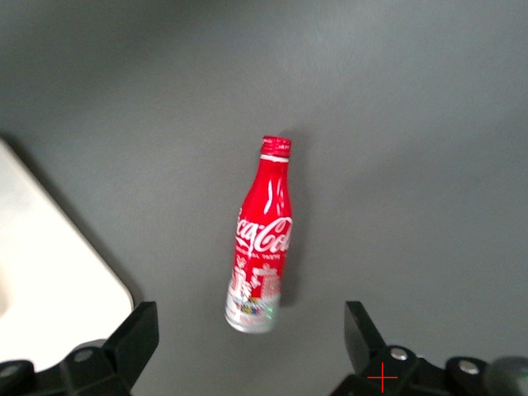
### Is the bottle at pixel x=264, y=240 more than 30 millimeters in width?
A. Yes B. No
A

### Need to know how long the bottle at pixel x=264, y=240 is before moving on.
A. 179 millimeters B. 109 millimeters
A

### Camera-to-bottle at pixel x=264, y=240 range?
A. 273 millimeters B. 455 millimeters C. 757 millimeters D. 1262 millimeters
A

